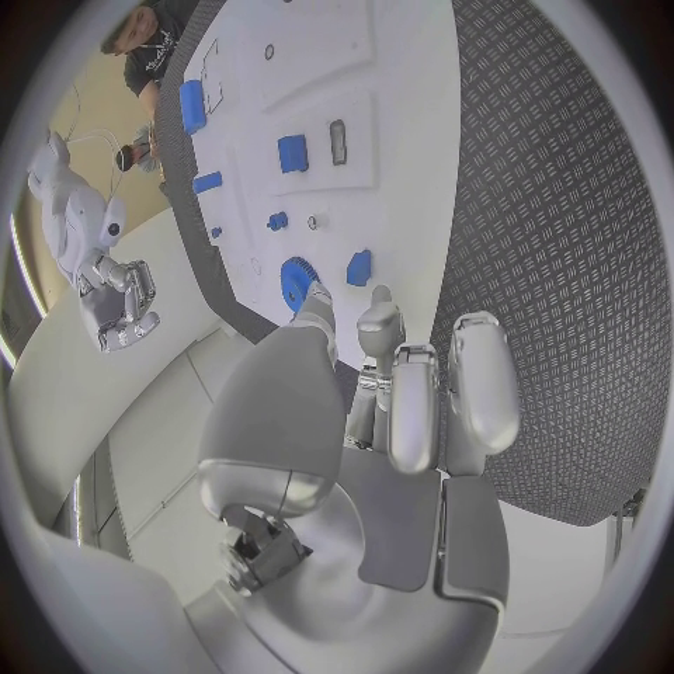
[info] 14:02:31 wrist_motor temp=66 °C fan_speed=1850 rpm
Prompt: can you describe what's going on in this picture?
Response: a silver robot hand is reaching toward a white board with blue parts of different shapes on it. another robot hand and arm are off to the left, and a person in a dark t-shirt is near the top left corner. the view is round and warped like a fisheye lens, with a dark textured surface on the right.

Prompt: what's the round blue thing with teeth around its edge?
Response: a gear

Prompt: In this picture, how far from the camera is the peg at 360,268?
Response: approx. 138 mm

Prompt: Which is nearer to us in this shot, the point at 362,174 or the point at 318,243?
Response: the point at 362,174

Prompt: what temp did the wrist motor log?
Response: 66 °C

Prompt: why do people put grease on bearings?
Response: it cuts down friction and wear so the parts turn smoothly and last longer.

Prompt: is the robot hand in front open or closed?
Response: open, fingers spread apart

